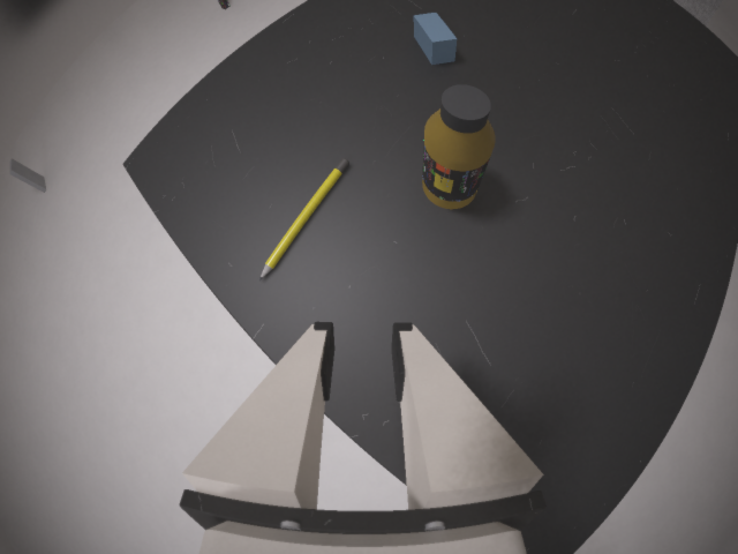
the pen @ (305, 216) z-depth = 27 cm
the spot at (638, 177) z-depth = 25 cm
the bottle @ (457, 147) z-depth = 19 cm
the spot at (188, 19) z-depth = 163 cm
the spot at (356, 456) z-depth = 90 cm
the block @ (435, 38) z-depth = 27 cm
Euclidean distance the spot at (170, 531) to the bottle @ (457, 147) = 163 cm
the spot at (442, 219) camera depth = 26 cm
